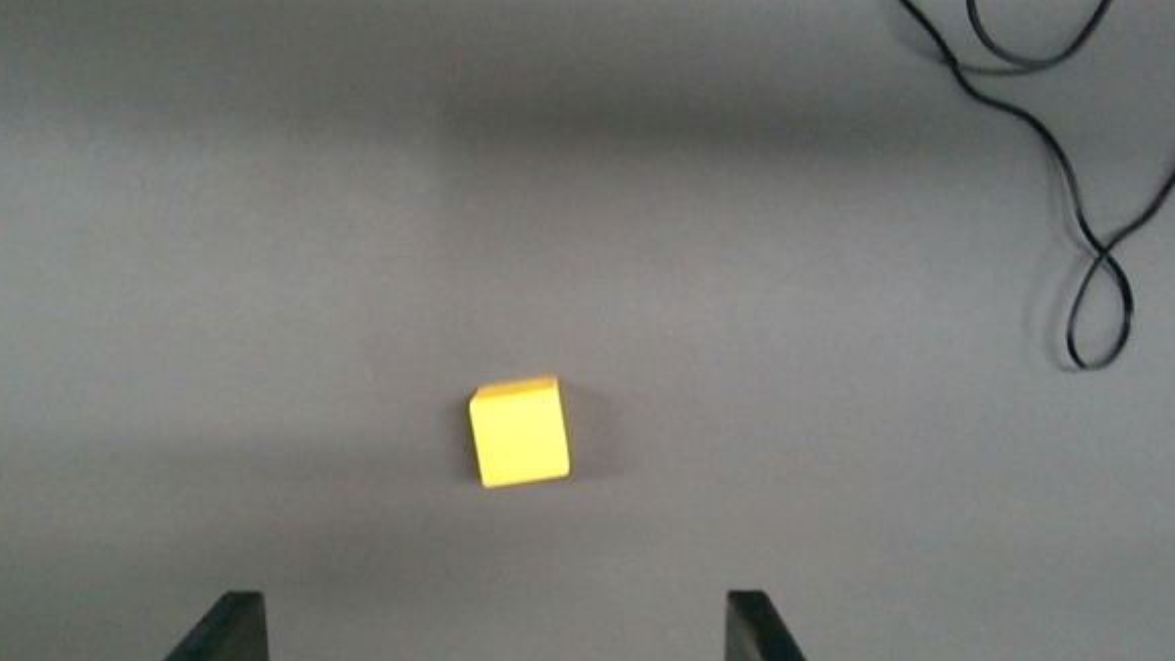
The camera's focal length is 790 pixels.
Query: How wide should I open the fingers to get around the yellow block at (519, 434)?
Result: about 0.051 m
